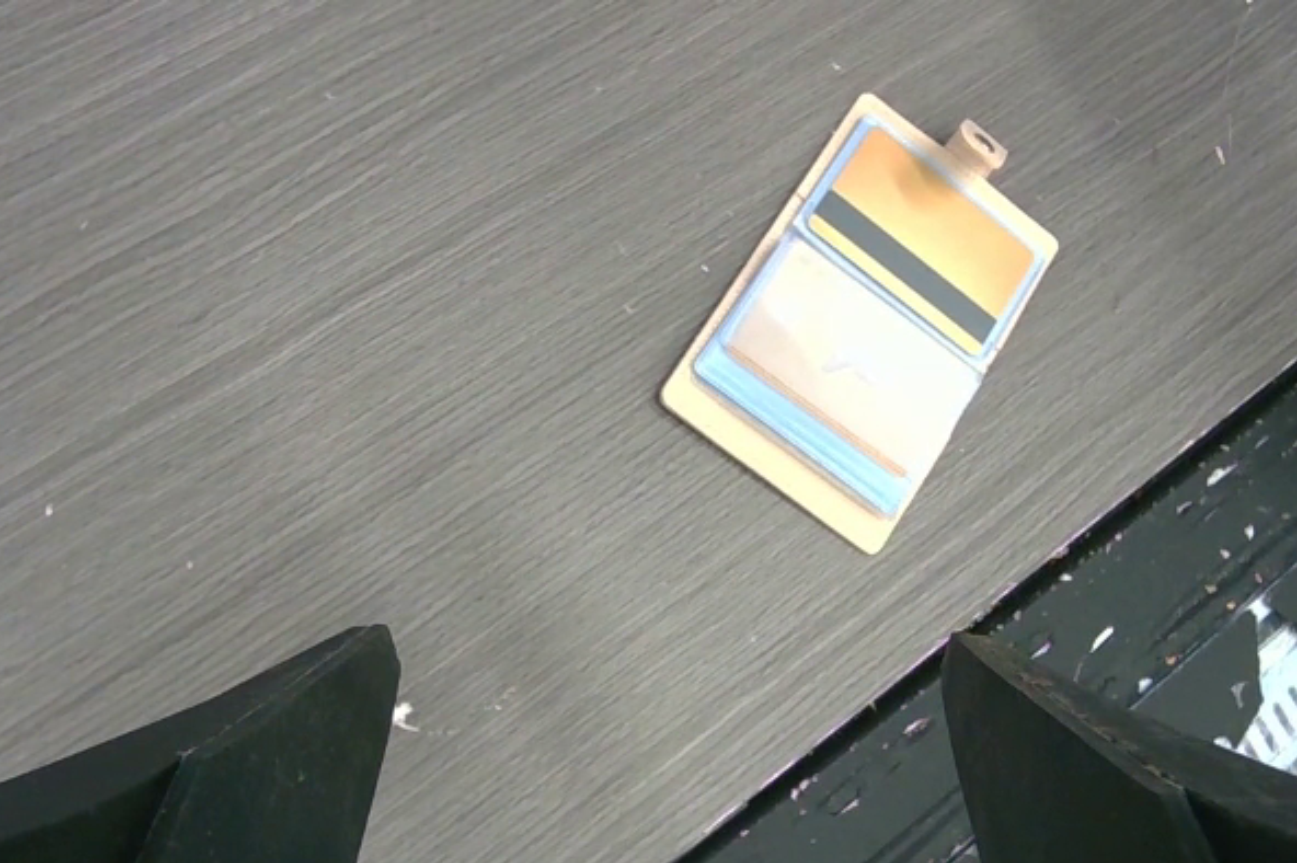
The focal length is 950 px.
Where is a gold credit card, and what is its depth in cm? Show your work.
Pixel: (899, 220)
Edges: (840, 173), (1012, 308)
Span in the image = sqrt((1012 - 840)^2 + (308 - 173)^2) = 219 px
True span ≈ 8.8 cm
Distance = focal length * true span / span in the image = 950 * 8.8 / 219 = 38.2 cm
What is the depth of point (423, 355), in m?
0.33
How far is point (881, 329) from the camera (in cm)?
36.3
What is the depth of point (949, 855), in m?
0.36
